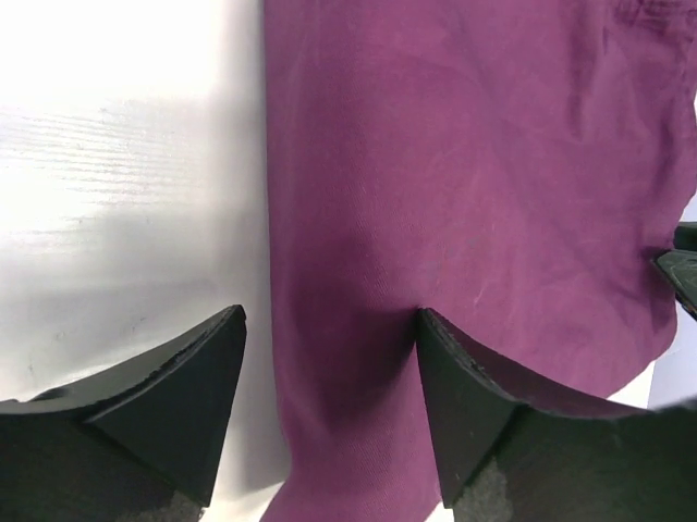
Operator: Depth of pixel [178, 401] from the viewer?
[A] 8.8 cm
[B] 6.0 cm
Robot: A
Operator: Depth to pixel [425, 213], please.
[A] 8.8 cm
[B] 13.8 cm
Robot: B
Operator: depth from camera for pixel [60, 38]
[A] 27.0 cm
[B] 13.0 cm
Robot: B
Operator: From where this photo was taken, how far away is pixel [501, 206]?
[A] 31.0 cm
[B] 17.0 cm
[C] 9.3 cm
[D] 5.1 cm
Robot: B
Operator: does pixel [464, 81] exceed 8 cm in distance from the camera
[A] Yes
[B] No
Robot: A
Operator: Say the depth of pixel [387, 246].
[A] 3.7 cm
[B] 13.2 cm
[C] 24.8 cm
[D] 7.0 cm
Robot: B
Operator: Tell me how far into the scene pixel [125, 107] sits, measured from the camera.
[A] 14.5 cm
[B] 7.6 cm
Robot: A
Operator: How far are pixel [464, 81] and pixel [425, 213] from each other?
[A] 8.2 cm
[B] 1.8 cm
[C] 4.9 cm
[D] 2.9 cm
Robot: C
